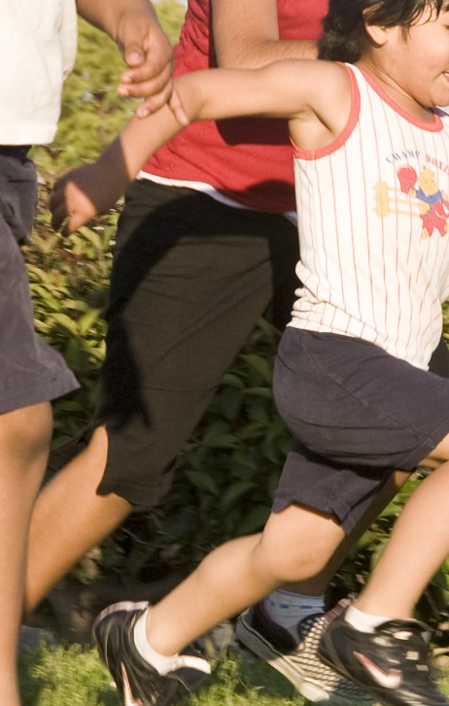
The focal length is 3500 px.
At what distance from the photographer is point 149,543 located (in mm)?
9120

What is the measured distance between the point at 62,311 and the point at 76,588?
2.53 ft

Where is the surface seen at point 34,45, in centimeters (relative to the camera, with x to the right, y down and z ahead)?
(-32, -52, 592)

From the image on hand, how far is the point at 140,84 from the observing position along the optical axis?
605 cm

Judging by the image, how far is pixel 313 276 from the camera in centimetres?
676

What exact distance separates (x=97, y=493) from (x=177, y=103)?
1417 millimetres

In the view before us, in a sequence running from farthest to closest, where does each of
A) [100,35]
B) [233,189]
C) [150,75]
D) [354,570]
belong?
[100,35] → [354,570] → [233,189] → [150,75]

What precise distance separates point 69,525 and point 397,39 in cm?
135

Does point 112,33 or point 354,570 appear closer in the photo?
point 112,33

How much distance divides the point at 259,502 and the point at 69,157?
25.9ft

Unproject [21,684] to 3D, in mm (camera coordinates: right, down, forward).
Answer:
(-429, 700, 7440)

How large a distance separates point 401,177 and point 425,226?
11 cm

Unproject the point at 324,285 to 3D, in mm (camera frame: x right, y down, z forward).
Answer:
(191, -128, 6703)

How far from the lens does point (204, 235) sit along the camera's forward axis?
7.53 m

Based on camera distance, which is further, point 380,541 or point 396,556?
point 380,541

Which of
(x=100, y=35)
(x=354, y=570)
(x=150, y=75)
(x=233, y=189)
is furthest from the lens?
(x=100, y=35)

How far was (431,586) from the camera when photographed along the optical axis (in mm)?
8581

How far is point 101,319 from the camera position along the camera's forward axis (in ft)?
29.5

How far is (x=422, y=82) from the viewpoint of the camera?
271 inches

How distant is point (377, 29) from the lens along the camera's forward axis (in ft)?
22.7

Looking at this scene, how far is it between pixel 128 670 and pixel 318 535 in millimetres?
592

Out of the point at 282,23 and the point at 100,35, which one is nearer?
the point at 282,23

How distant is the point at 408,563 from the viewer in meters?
6.29
